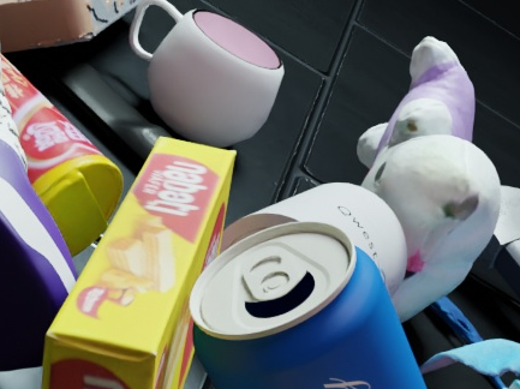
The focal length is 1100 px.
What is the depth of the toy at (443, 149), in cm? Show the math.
Opposite edges: (434, 38), (402, 319)
True size ~ 19.1 cm
Apparent size = sqrt((434 - 402)**2 + (319 - 38)**2) = 283 px
Depth = focal length * true size / apparent size = 1100 * 19.1 / 283 = 74.2 cm
